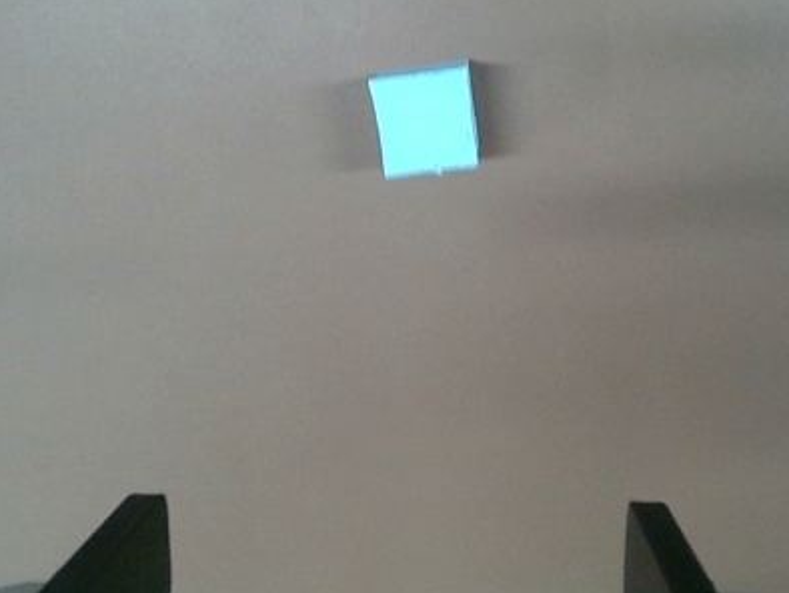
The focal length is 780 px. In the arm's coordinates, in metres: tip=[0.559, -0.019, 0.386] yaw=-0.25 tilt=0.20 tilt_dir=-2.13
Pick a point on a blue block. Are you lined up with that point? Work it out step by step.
Blue block: at (425, 119)
Spot straight below the gripper: (463, 191)
Gap right in the image: about -0.021 m
Gap up in the image: about 0.053 m
Image right, in the arm's axes = (cos(yaw), sin(yaw)) = (cos(-0.25), sin(-0.25)) = (0.969, -0.247)
Image up, in the arm's axes = (-sin(yaw), cos(yaw)) = (0.247, 0.969)
Move = gap right * image right + gap up * image up = -0.021 * (0.969, -0.247) + 0.053 * (0.247, 0.969) = (-0.007, 0.057) m
New position = tip + move = (0.559, -0.019) + (-0.007, 0.057) = (0.552, 0.038) m
Distance to move = sqrt((-0.007)^2 + 0.057^2) = 0.057 m
Lined up (within 0.02 m)? 0.057 >= 0.02, so no
